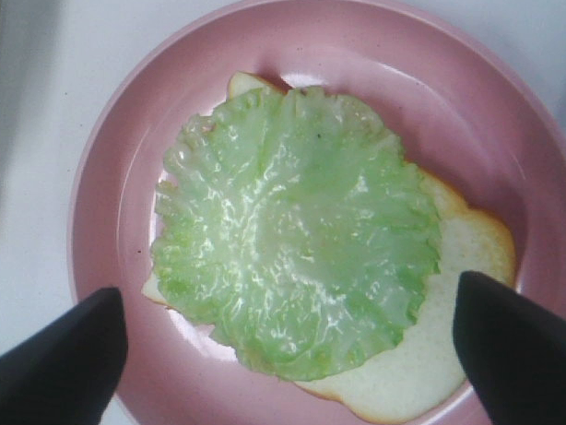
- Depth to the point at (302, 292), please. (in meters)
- 0.181 m
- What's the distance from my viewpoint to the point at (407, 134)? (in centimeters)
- 18.4 cm
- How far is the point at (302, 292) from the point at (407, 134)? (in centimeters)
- 7.5 cm
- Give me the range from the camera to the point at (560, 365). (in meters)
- 0.081 m
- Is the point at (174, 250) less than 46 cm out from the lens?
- yes
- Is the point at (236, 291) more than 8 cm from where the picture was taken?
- yes
